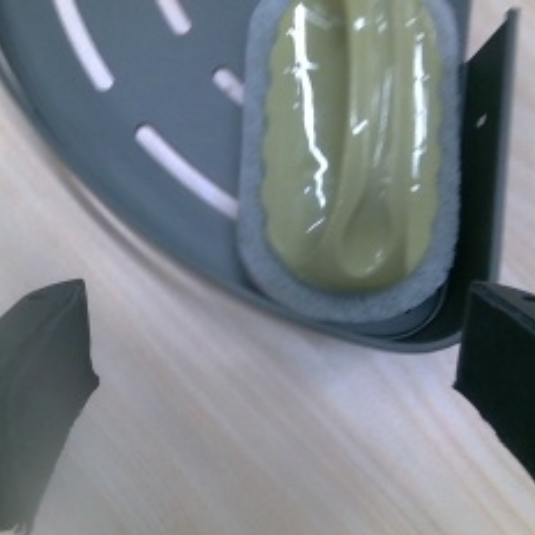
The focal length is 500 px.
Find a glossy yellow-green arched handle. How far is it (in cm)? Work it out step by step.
Pixel: (353, 88)
Edges: (266, 141), (439, 149)
Apparent size = √((439 - 266)² + (149 - 141)²) = 173 px
Physical size ≈ 6.0 cm
Depth = focal length × physical size / apparent size = 500 × 6.0 / 173 = 17.3 cm
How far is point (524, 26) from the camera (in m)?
0.212
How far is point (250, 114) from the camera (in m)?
0.184
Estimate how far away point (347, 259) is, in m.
0.162
